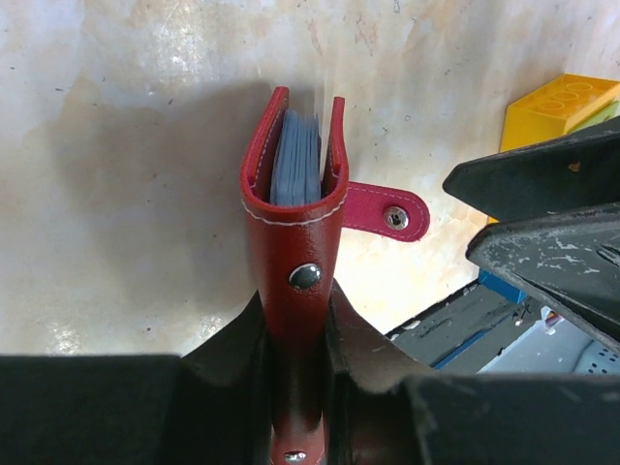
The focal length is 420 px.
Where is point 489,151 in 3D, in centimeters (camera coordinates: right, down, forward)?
(10.3, -4.7, 24.3)

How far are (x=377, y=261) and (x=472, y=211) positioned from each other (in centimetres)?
8.4

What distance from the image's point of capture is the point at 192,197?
13.3 cm

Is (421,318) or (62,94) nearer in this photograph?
(62,94)

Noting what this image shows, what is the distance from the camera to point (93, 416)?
0.031 meters

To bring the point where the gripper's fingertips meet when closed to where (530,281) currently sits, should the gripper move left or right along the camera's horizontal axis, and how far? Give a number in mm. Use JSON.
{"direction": "right", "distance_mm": 75}

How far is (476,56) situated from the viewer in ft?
0.643

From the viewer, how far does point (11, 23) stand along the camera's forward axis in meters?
0.087

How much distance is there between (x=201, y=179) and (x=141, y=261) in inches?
1.26

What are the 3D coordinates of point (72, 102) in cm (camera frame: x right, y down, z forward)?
(-5.9, -3.2, 10.1)

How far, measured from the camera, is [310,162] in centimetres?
10.4

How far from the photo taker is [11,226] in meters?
0.104

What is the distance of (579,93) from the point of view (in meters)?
0.234

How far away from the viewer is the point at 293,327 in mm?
94

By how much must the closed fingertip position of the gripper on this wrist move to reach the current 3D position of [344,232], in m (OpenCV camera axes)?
(0.019, -0.020, 0.041)

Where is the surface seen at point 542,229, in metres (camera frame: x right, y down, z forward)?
(0.069, -0.001, 0.125)

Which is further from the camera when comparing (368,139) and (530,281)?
(368,139)

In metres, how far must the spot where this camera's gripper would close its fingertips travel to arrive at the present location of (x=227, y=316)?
0.037

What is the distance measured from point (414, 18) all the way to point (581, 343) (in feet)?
2.249

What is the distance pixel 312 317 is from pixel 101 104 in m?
0.076

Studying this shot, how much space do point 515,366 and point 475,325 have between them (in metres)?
0.333

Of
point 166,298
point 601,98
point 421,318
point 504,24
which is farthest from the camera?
point 421,318

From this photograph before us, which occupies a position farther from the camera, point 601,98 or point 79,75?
point 601,98

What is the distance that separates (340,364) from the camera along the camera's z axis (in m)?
0.079

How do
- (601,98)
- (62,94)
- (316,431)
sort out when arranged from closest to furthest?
(62,94) < (316,431) < (601,98)

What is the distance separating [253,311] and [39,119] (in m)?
0.070

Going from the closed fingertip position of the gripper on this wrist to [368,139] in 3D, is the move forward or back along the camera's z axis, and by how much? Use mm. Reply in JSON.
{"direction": "forward", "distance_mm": 25}
